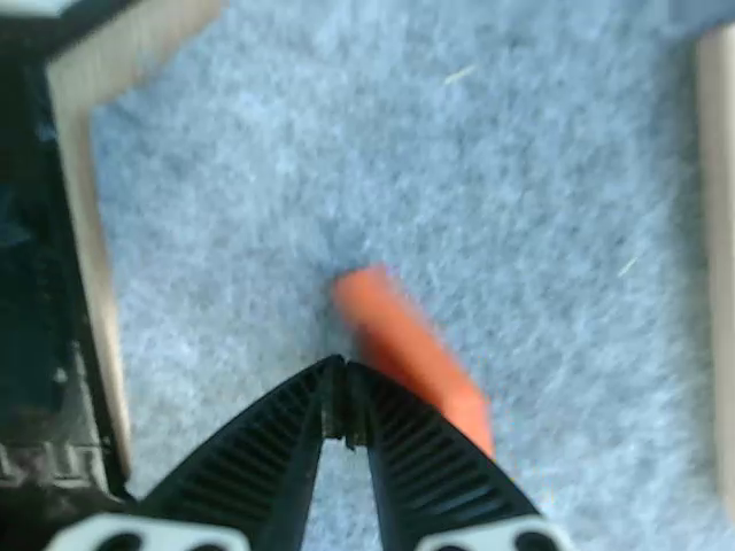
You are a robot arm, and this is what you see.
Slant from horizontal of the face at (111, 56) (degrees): 4
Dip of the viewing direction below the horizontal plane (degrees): 71
